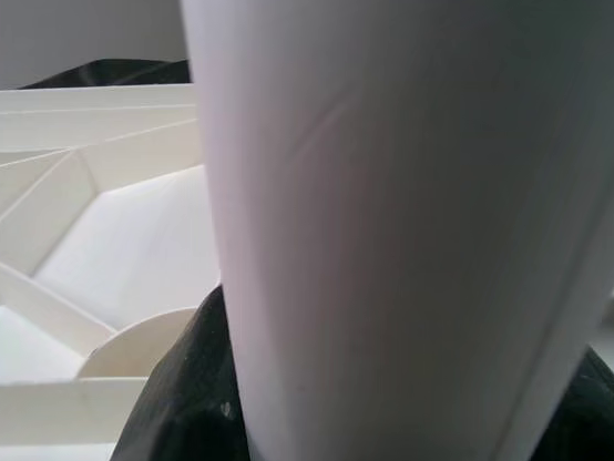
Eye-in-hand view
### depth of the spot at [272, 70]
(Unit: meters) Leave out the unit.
0.045

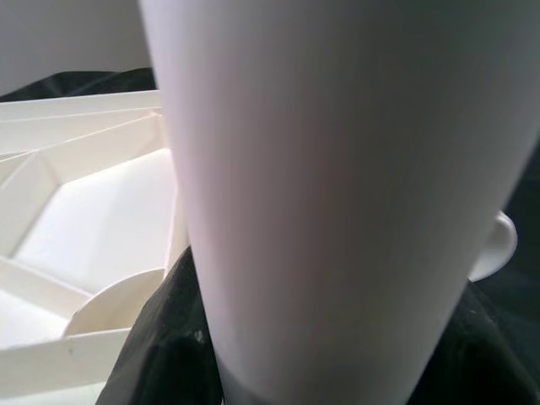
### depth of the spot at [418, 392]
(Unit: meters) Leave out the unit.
0.062

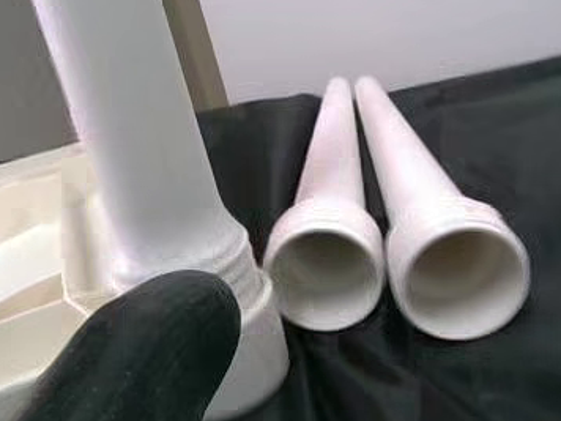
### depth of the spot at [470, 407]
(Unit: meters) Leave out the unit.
0.197

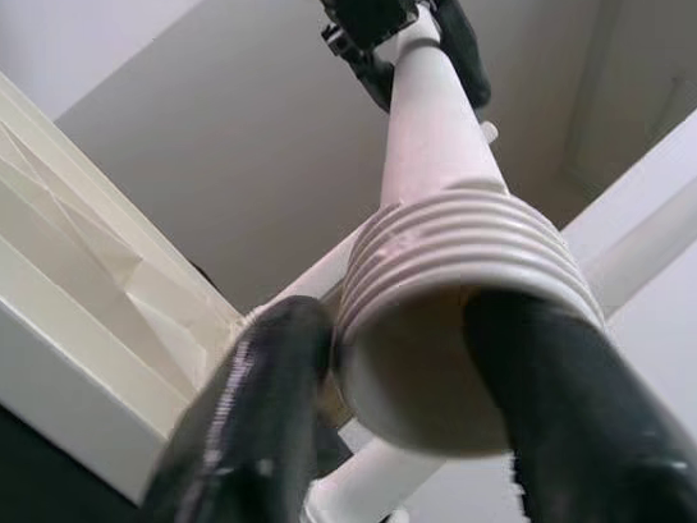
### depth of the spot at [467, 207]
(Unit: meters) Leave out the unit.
0.088

